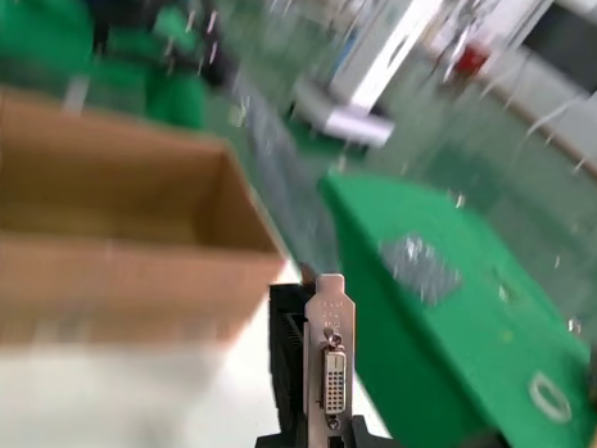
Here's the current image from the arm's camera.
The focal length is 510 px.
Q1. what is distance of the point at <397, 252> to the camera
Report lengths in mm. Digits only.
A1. 1140

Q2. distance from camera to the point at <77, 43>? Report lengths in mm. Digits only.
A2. 1363

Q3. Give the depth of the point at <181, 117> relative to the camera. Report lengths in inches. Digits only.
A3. 63.4

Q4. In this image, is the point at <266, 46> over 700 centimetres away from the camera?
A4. no

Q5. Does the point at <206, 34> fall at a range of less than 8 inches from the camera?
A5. no

